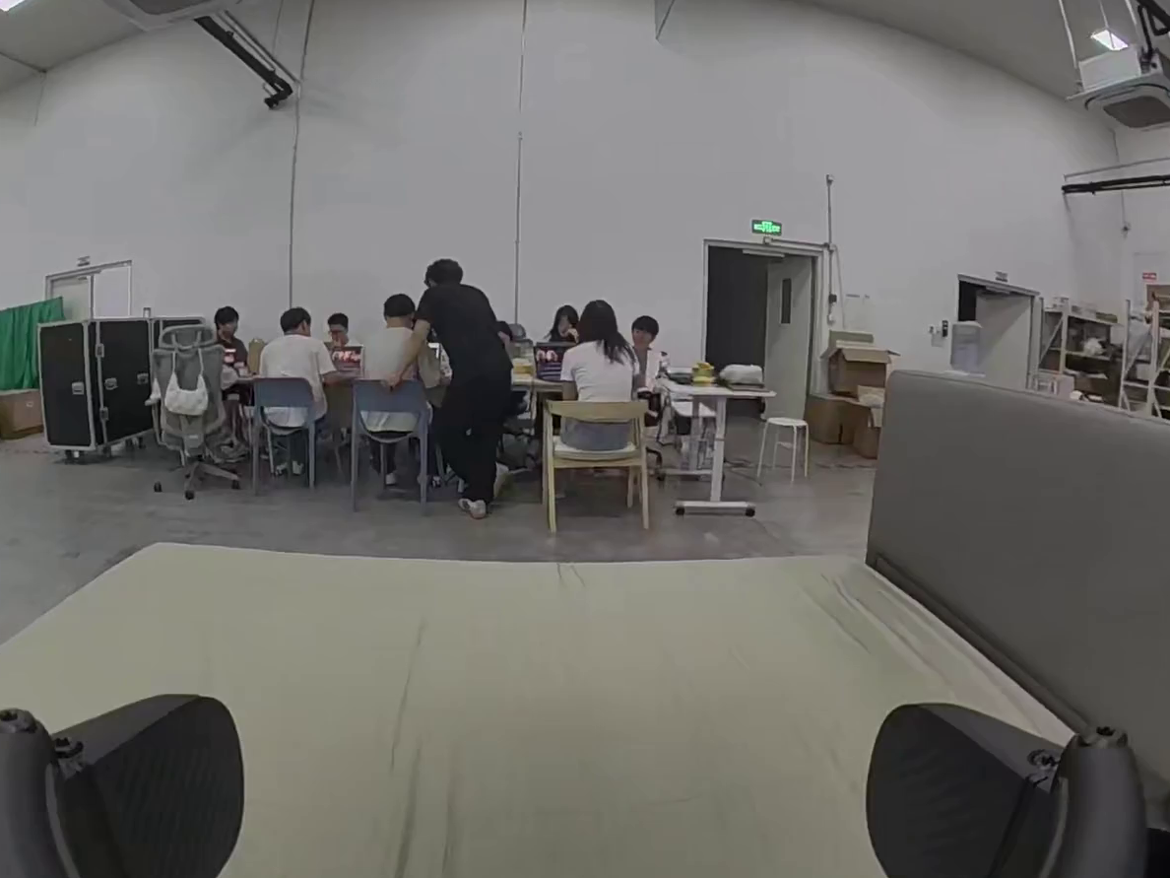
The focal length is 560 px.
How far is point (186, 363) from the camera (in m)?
3.049
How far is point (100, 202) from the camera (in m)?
5.186
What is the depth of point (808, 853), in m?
0.496
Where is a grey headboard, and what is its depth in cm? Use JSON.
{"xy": [997, 489], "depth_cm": 86.3}
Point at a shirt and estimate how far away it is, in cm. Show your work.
Pixel: (458, 309)
Opposite edges: (442, 286), (489, 379)
Span in pixels = √((489 − 442)² + (379 − 286)²) = 104 px
Physical span ≈ 57.9 cm
Distance from the camera = focal length × physical span ÷ span in pixels = 560 × 57.9 ÷ 104 = 311.8 cm
